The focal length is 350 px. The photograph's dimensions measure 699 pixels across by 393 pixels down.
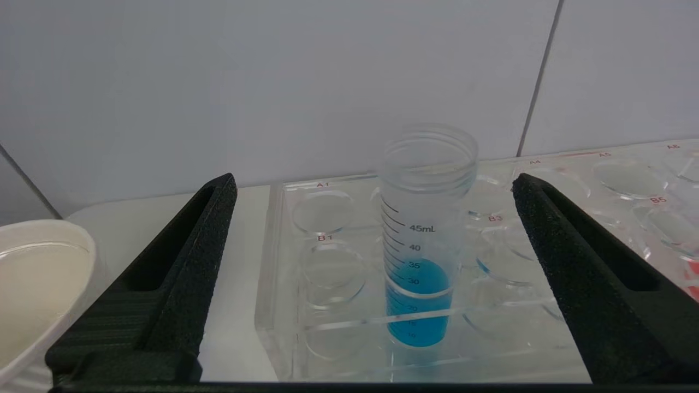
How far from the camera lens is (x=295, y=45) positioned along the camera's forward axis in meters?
0.230

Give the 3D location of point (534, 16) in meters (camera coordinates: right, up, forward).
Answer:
(0.125, 0.118, 0.232)

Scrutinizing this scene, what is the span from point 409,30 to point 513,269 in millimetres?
163

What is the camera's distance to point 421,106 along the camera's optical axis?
26.6 cm

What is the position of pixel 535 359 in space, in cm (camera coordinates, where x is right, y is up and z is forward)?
(9.6, -8.4, 17.7)

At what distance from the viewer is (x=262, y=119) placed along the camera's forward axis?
26.3 centimetres

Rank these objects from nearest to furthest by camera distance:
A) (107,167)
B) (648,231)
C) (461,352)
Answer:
(461,352)
(648,231)
(107,167)

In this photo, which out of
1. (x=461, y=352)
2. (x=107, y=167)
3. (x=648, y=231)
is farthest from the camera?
(x=107, y=167)

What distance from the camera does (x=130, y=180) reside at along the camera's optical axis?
290mm

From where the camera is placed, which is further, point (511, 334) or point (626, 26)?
point (626, 26)

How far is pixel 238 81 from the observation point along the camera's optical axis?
0.243m

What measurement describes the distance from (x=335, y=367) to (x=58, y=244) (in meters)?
0.138

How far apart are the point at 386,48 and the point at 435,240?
16.8cm

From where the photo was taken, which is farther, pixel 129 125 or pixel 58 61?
pixel 129 125

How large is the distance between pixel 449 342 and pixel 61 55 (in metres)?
0.292

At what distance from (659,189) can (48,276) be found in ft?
1.281

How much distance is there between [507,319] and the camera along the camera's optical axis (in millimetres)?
190

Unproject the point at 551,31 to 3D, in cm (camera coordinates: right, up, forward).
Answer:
(14.1, 11.1, 23.9)

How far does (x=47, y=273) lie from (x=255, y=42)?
168mm

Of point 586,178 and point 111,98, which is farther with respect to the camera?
point 586,178

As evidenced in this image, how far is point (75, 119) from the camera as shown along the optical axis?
0.827ft

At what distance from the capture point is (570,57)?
0.253 meters

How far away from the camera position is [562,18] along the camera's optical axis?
23.4 cm
